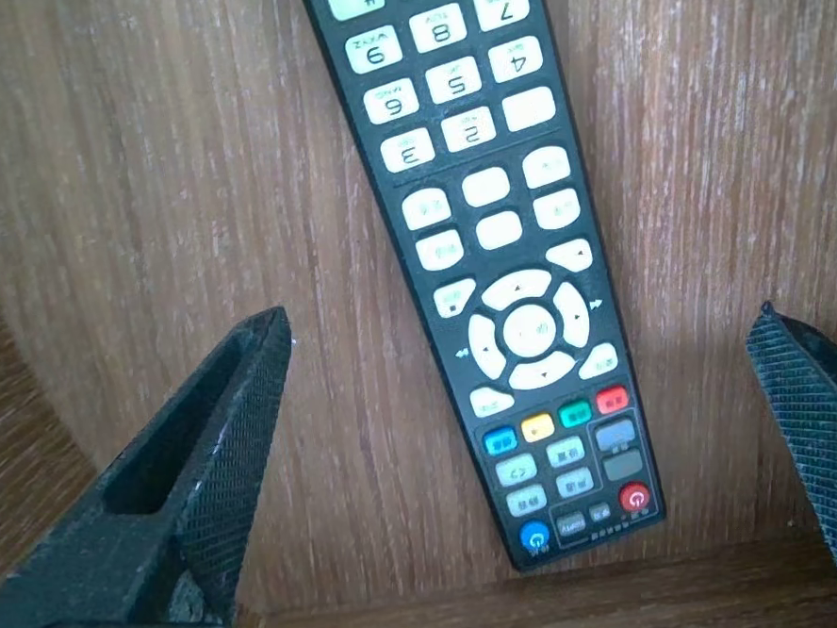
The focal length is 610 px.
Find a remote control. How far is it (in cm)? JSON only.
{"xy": [444, 67], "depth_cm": 13.1}
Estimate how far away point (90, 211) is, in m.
0.150
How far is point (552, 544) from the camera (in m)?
0.178
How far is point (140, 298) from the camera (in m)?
0.158
